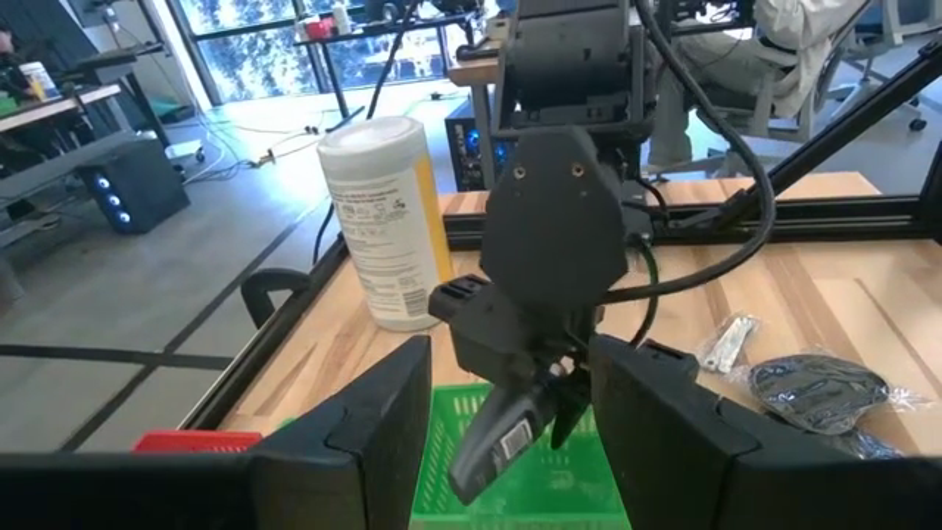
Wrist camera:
Please estimate how far the red basket seen at 162,440 lies ahead of the gripper tips along its pointing axis. Give it in mm. Tell me briefly.

About 218 mm.

Please estimate how far the dark grey round disc seen at 816,389 lies ahead of the gripper tips along its pointing axis. Give it in mm. Tell me briefly.

About 219 mm.

Please estimate how far the green basket seen at 554,493 lies ahead of the gripper tips along its pointing axis. Give it in mm. Tell me briefly.

About 174 mm.

Sideways distance, fingertips to the dark grey round disc seen at 816,389 (mm)? Tell me briefly.

Something like 256 mm to the right.

image from the wrist: is it up or down to get on the red basket seen at 162,440
Tell me briefly.

Direction: down.

On which side, left or right, of the fingers is the green basket seen at 554,493? Tell me briefly.

The green basket seen at 554,493? right.

